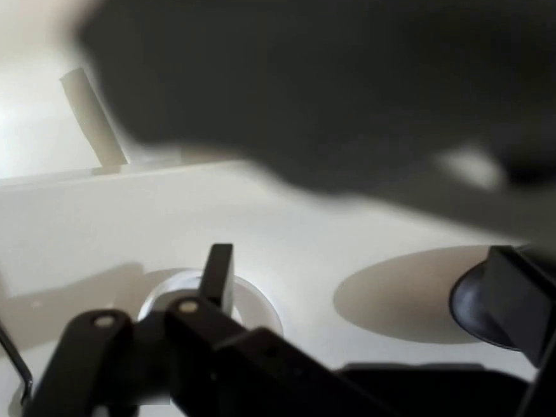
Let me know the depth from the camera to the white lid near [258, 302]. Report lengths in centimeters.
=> 29.1 centimeters
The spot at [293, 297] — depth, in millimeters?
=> 292 millimeters
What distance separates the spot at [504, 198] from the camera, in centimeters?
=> 26.5 centimeters
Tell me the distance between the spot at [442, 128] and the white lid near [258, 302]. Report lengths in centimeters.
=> 14.9 centimeters
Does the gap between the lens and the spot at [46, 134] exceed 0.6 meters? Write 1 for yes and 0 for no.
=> 0
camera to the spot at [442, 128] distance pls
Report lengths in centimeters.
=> 25.9 centimeters
